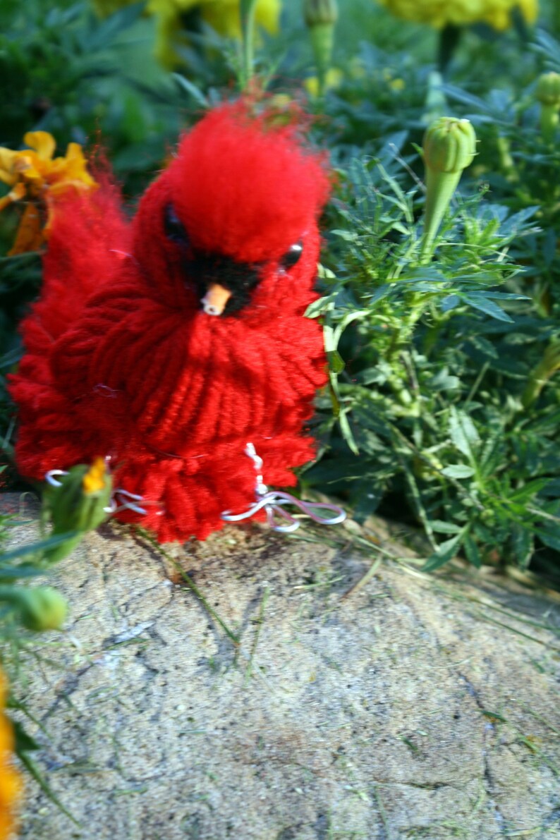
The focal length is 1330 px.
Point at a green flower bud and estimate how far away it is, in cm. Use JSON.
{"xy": [444, 171], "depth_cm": 32.0}
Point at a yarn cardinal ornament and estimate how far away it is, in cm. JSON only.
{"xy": [181, 331], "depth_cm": 32.1}
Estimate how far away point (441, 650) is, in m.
0.348
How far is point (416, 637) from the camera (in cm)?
34.8
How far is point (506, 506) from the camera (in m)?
0.374
